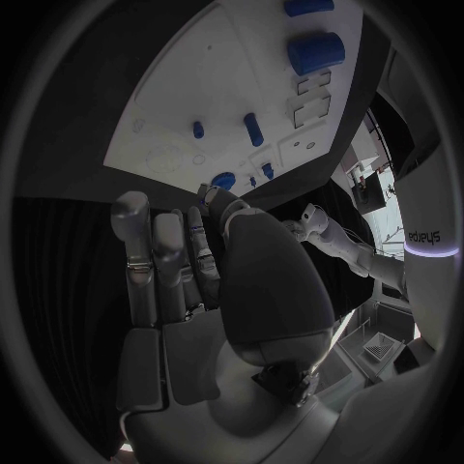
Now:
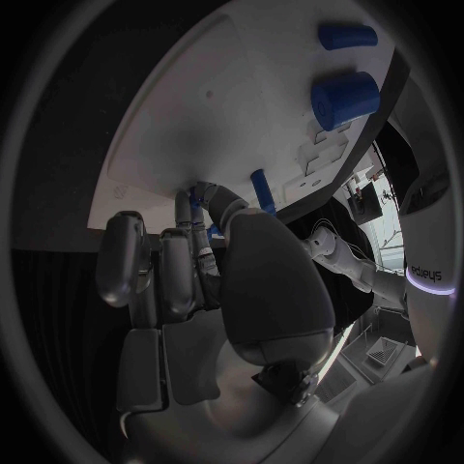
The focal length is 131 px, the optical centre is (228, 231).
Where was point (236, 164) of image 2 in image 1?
[231, 105]
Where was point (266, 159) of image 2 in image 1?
[256, 107]
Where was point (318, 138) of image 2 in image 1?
[300, 89]
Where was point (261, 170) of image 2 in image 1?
[253, 114]
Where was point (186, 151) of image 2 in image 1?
[193, 87]
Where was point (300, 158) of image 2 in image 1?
[288, 110]
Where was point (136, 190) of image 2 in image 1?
[151, 126]
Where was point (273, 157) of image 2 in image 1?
[262, 103]
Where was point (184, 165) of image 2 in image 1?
[191, 100]
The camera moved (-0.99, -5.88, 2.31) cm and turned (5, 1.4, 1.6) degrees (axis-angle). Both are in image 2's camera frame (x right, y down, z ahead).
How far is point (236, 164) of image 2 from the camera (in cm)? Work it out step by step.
Match in image 1: (231, 105)
Lens distortion: too large to triangulate
Estimated depth ≈ 11.5 cm
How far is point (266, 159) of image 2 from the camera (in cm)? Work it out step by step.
Match in image 1: (256, 107)
Lens distortion: too large to triangulate
Estimated depth ≈ 12.3 cm
